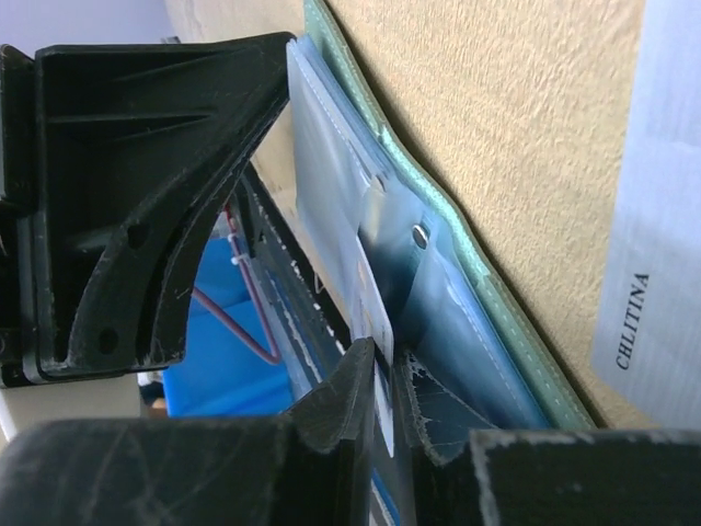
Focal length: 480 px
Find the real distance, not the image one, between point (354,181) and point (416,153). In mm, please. About 22 mm, straight-line.
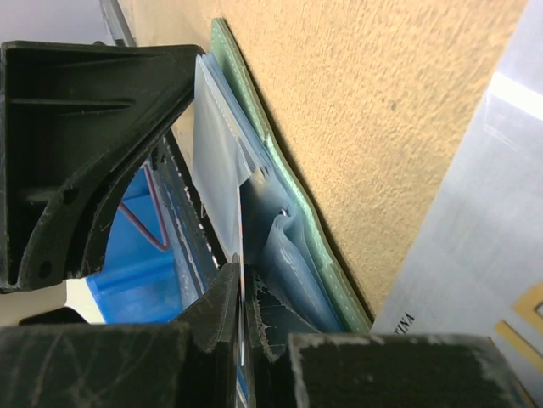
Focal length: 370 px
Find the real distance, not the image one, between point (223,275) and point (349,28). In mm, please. About 81 mm, straight-line.
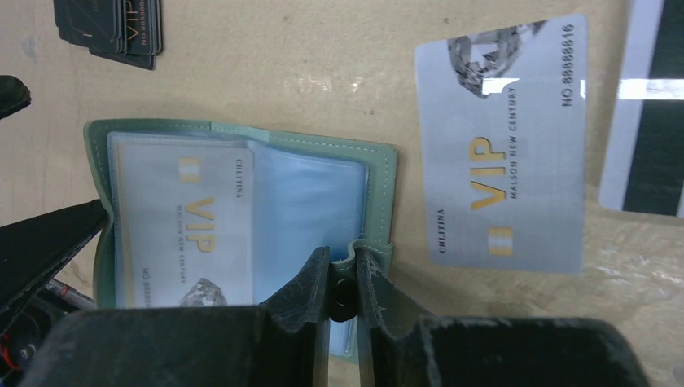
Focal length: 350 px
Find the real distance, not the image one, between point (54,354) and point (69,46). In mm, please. About 262 mm, straight-line.
